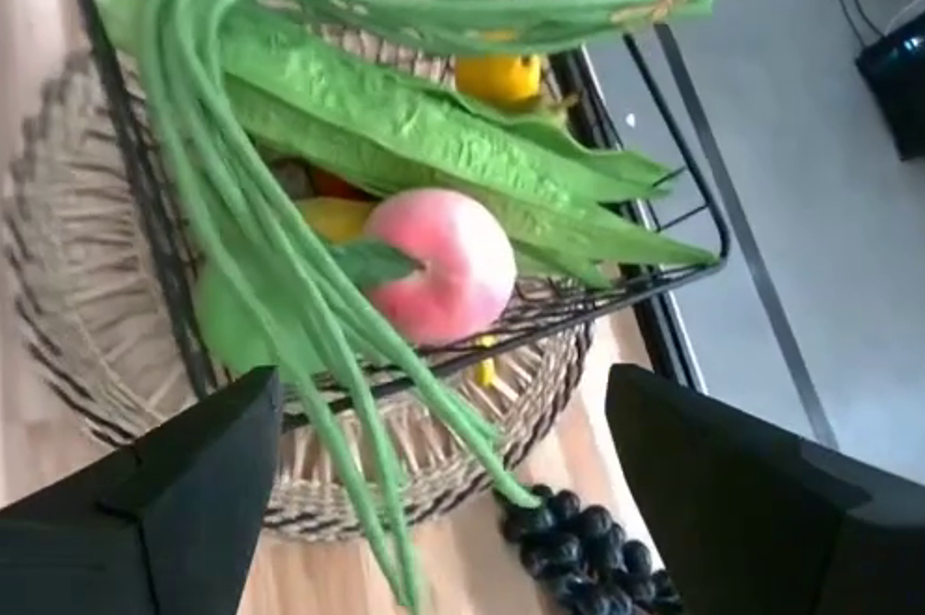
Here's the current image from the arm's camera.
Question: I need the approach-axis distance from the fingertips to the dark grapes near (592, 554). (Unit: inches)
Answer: 6.7 inches from the fingertips.

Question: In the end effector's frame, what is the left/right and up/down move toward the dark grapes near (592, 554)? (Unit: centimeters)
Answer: Shift 10.1 centimeters to the right and 20.9 centimeters down.

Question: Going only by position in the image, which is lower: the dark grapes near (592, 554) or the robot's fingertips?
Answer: The dark grapes near (592, 554) is lower in the image.

